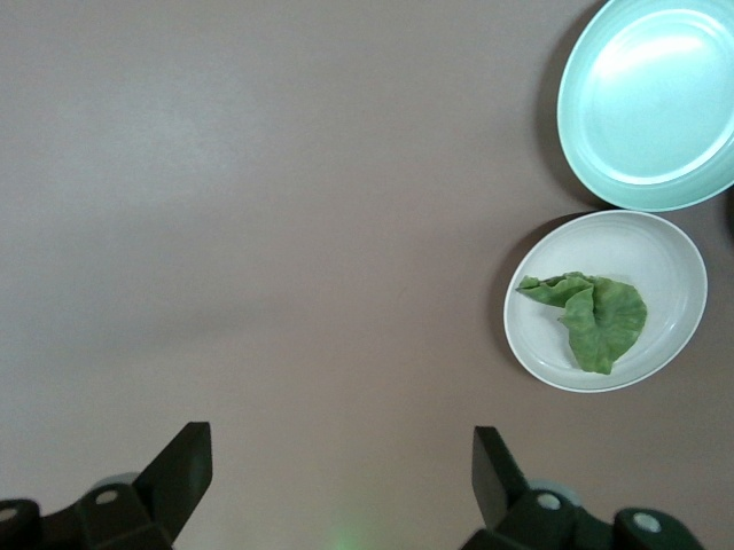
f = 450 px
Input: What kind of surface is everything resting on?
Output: Everything is resting on a plain, smooth, greyish-beige surface.
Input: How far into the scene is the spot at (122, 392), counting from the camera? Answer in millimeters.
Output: About 526 mm
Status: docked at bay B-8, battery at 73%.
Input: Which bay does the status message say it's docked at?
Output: It says it's docked at bay B-8.
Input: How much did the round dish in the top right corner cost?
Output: I can't tell its price from the photo.
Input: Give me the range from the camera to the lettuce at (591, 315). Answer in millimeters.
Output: About 442 mm
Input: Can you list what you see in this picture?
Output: I see a light turquoise plate, a white plate, a green leaf that looks like lettuce, and two black gripper fingers.
